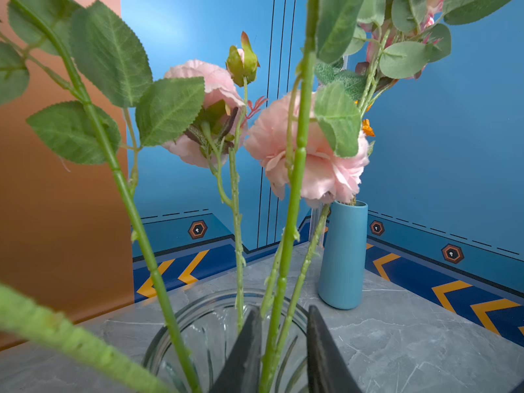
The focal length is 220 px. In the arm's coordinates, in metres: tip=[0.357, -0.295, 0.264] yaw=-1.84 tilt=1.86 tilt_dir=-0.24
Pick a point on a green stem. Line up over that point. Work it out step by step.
Green stem: pixel (81, 94)
Going straight down, the gripper lands at: (282, 319)
Error right in the image ≈ -0.120 m
Error up in the image ≈ 0.046 m
Image right, in the arm's axes = (cos(yaw), sin(yaw)) = (cos(-1.84), sin(-1.84)) = (-0.266, -0.964)
Image up, in the arm's axes = (-sin(yaw), cos(yaw)) = (0.964, -0.266)
Move = error right * image right + error up * image up = -0.120 * (-0.266, -0.964) + 0.046 * (0.964, -0.266) = (0.076, 0.103) m
Target = tip + move = (0.357, -0.295) + (0.076, 0.103) = (0.433, -0.192) m
Distance to move = sqrt(0.076^2 + 0.103^2) = 0.128 m
Already lined up (within 0.02 m)? 0.128 >= 0.02, so no
